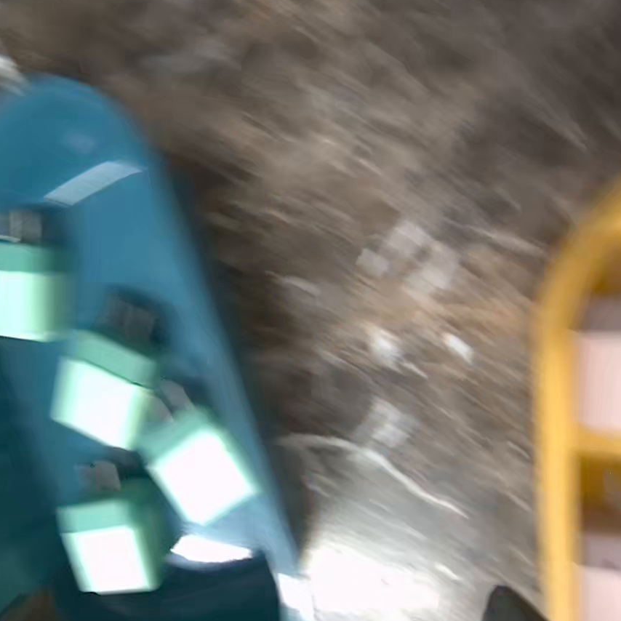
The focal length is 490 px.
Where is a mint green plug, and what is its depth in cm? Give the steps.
Position in the image: (116, 539)
Edges: (68, 555), (167, 528)
Size in pixels = √((167 − 68)² + (555 − 528)²) = 103 px
Real size ≈ 5.1 cm
Depth = focal length × real size ÷ size in pixels = 490 × 5.1 ÷ 103 = 24.3 cm
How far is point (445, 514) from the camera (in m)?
0.218
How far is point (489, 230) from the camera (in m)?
0.202
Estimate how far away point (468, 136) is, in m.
0.200
